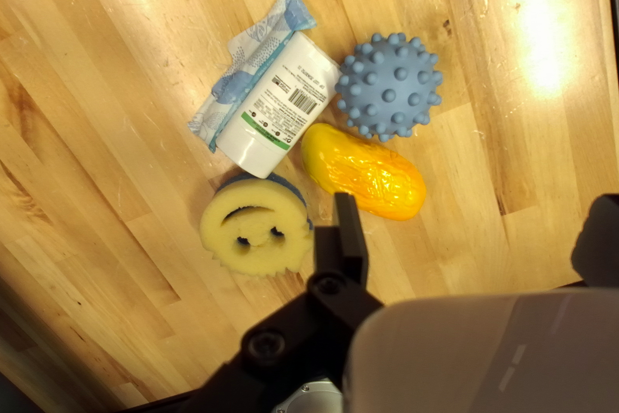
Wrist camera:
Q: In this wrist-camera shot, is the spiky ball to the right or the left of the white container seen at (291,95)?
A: Right
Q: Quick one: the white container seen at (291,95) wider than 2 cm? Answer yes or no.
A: Yes
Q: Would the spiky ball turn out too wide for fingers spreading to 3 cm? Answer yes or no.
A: Yes
